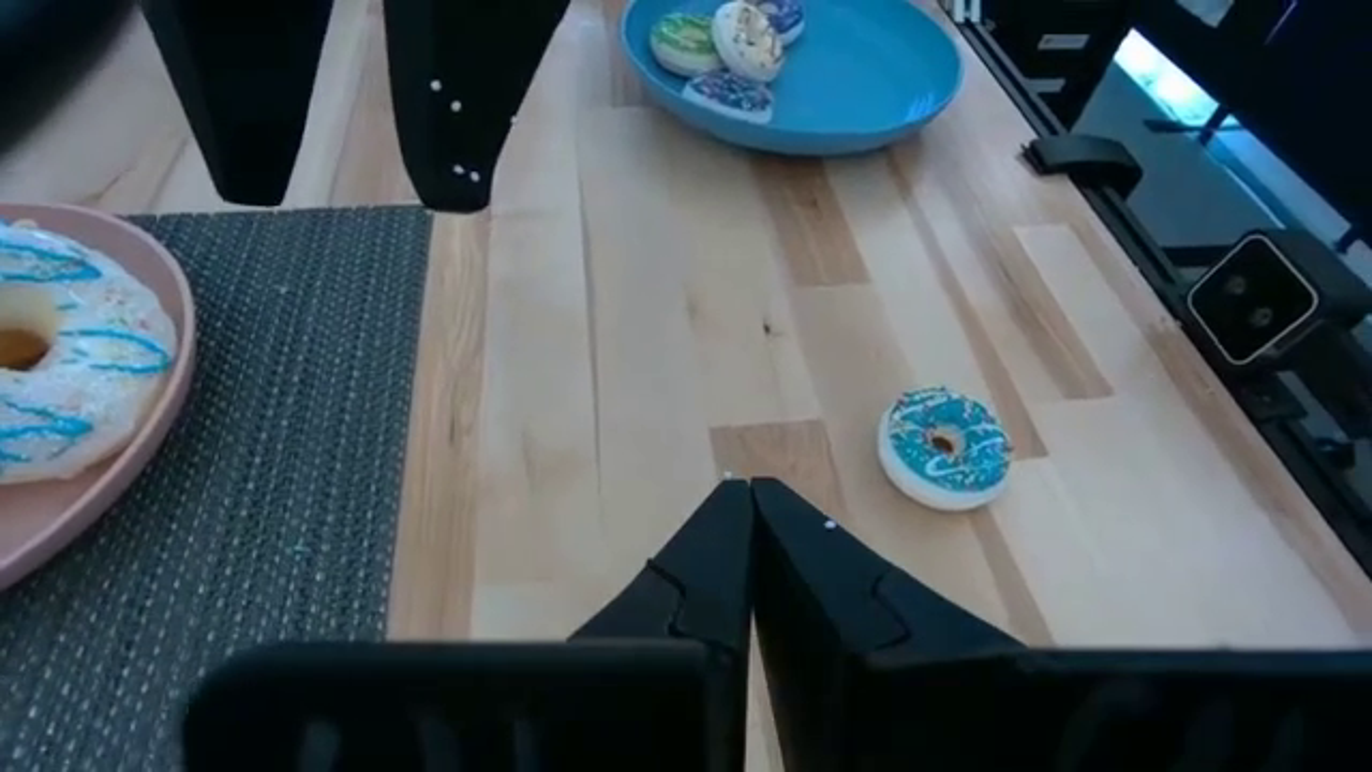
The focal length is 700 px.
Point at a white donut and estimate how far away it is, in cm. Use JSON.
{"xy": [78, 307], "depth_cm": 22.5}
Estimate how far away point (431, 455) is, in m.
0.256
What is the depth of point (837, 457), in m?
0.268
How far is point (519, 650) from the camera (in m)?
0.037
